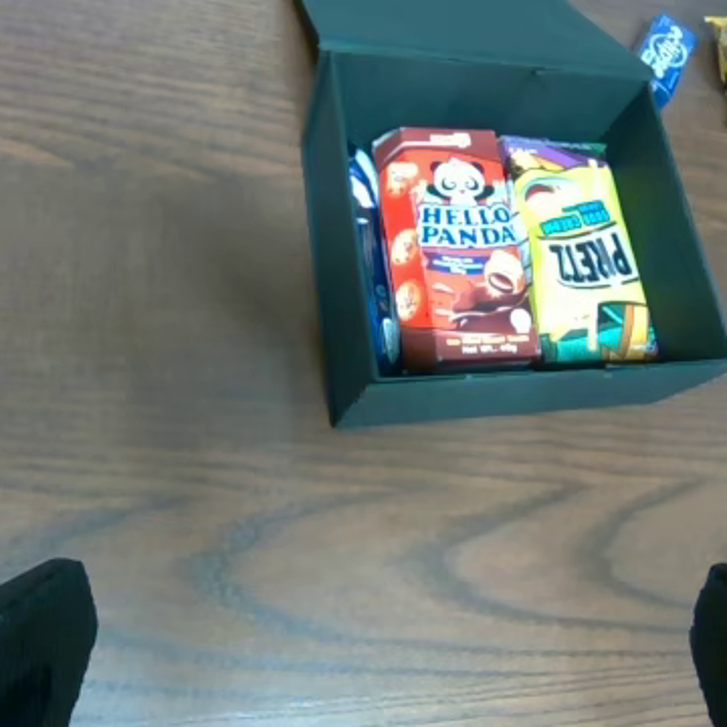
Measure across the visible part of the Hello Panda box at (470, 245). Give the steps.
Actual span ≈ 7.5 cm
Endpoints: (389, 255), (524, 239)
Apparent span = sqrt((524 - 389)^2 + (255 - 239)^2) = 136 px
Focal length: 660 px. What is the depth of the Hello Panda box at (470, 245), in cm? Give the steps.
Distance from the camera = focal length * actual span / apparent span = 660 * 7.5 / 136 = 36.4 cm
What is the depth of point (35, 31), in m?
0.382
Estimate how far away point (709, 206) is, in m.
0.477
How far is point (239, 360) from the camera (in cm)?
34.9
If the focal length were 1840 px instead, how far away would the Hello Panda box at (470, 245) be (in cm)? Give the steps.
Distance from the camera = focal length * actual span / apparent span = 1840 * 7.5 / 136 = 101.5 cm
